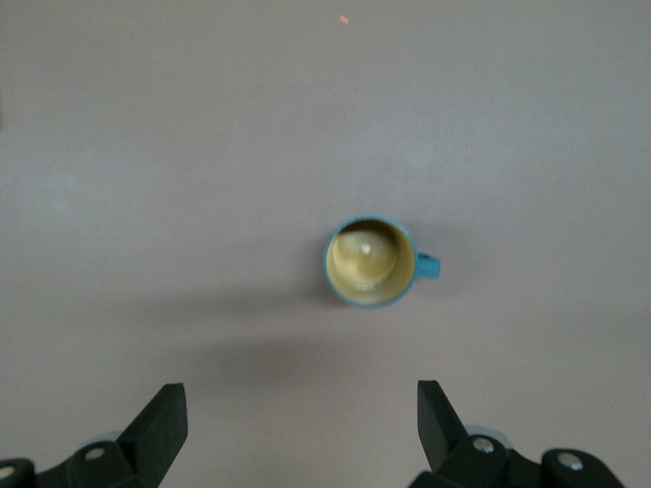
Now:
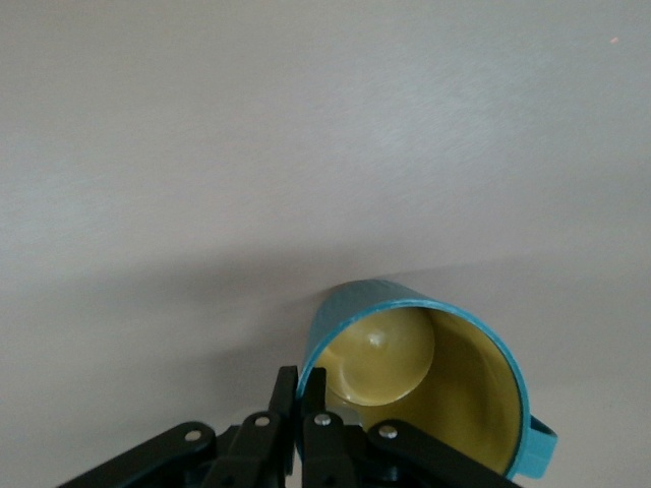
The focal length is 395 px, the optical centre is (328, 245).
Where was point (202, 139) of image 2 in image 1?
[253, 178]
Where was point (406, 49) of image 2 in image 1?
[362, 143]
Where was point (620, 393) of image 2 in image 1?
[466, 339]
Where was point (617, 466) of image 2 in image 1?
[462, 381]
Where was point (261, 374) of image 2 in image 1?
[269, 307]
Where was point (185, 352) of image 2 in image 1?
[229, 290]
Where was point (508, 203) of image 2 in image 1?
[409, 227]
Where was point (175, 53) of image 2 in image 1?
[244, 133]
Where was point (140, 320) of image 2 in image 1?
[207, 270]
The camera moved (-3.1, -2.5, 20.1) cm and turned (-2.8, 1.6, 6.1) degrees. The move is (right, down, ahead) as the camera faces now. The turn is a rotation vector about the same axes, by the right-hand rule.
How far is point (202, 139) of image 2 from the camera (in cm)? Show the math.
In image 1: (253, 178)
Lens distortion: small
Without the rotation = (253, 178) rotated by (2.8, -1.6, -6.1) degrees = (233, 167)
Disparity in x = 233 - 202 = 31 px
Pixels from centre = 233 - 328 = -95 px
Depth = (focal length * move right - pixels from centre * move ahead) / disparity = (395 * (-3.1) - (-95) * 20.1) / 31 = (-1224.5 - (-1909.5)) / 31 = 685 / 31 = 22.1 cm
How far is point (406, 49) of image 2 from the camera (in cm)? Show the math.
In image 1: (362, 143)
Lens distortion: small
Without the rotation = (362, 143) rotated by (2.8, -1.6, -6.1) degrees = (339, 120)
Disparity in y = 120 - 49 = 71 px
Pixels from centre = 120 - 245 = -125 px
Depth = (focal length * move down - pixels from centre * move ahead) / disparity = (395 * (-2.5) - (-125) * 20.1) / 71 = (-987.5 - (-2512.5)) / 71 = 1525 / 71 = 21.5 cm
